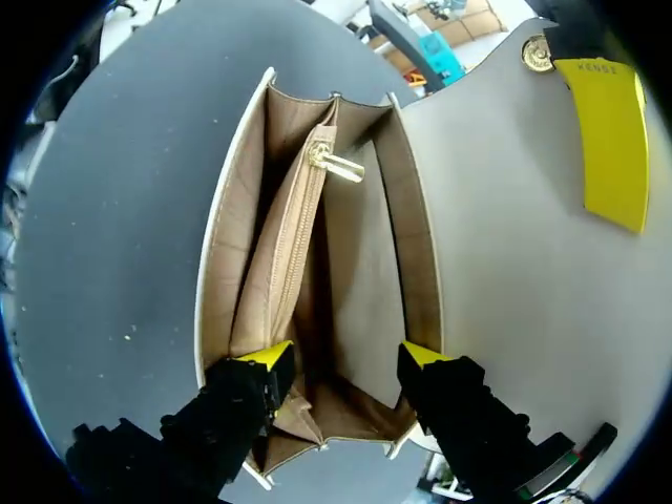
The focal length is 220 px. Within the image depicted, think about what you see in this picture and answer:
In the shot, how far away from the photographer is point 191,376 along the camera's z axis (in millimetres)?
122

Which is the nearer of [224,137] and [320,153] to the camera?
[320,153]

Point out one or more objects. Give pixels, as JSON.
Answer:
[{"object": "gold clasp", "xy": [538, 54]}]

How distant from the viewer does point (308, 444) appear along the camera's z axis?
8.0cm

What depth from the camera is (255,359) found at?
0.078m

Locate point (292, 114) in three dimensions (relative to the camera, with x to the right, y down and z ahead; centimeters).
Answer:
(-2.4, -6.5, 8.1)

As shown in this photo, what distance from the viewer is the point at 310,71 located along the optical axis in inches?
8.88

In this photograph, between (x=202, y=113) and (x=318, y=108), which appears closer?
(x=318, y=108)

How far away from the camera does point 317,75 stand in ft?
0.771

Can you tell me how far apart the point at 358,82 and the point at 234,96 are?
0.245 meters

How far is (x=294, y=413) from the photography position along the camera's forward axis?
0.086 meters

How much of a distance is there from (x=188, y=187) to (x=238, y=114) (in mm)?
90

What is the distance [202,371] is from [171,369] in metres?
0.098

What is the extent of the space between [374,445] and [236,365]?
31.5 centimetres

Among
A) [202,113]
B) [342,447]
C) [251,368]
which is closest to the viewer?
[251,368]

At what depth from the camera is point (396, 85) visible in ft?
1.326

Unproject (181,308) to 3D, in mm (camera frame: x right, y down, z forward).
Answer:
(-121, 34, 127)

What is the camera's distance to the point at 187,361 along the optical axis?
0.403ft
